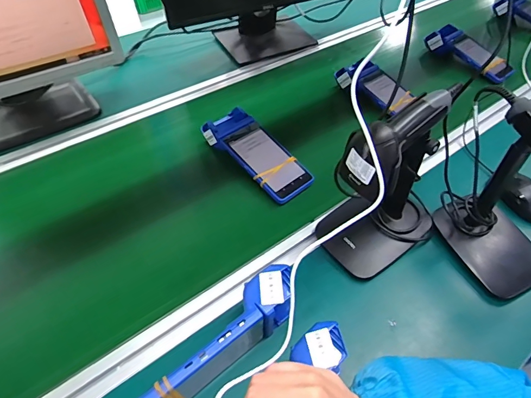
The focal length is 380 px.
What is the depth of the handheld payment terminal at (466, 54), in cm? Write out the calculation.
Edge pixels: (431, 33), (512, 73)
Real span ≈ 23.2 cm
Span in the image = √((512 − 431)² + (73 − 33)²) = 90 px
Depth = focal length × real span / span in the image = 380 × 23.2 / 90 = 98.0 cm
